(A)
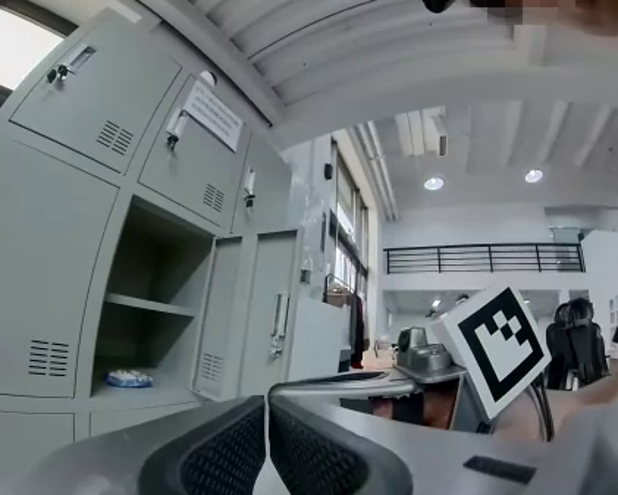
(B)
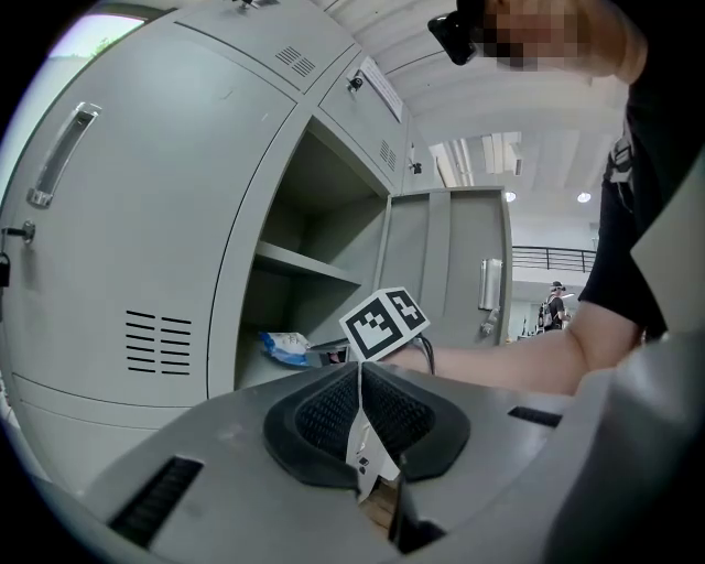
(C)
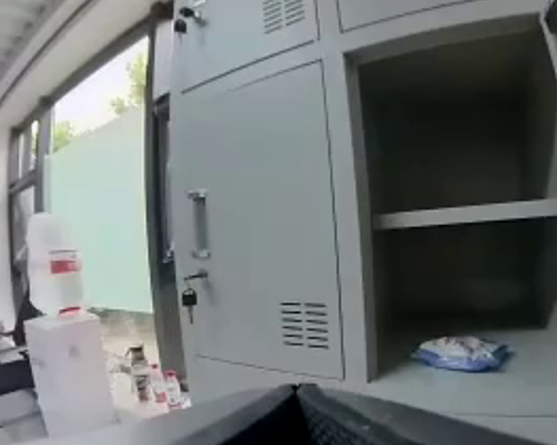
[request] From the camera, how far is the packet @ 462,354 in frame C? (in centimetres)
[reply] 34.6 cm
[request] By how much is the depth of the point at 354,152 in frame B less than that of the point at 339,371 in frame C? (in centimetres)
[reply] 11.0 cm
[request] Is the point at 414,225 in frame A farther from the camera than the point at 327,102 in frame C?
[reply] yep
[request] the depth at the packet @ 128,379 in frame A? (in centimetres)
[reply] 32.4 cm
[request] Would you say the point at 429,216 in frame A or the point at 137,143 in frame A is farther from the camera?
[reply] the point at 429,216 in frame A
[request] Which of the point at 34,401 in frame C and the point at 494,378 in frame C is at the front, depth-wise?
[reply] the point at 494,378 in frame C
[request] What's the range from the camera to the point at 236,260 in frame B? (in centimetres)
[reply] 15.2 cm
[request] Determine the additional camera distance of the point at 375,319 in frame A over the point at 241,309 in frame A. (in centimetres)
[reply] 520.1 cm
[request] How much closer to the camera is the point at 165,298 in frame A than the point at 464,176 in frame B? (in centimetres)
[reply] 321.3 cm
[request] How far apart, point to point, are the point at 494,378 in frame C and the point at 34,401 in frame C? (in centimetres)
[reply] 256.3 cm
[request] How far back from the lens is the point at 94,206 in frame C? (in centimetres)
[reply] 199.8 cm
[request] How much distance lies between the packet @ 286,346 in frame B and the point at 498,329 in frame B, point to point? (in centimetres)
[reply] 35.5 cm
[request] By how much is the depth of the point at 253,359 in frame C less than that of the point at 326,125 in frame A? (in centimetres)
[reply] 124.0 cm
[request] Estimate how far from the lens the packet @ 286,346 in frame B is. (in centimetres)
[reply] 26.0 cm
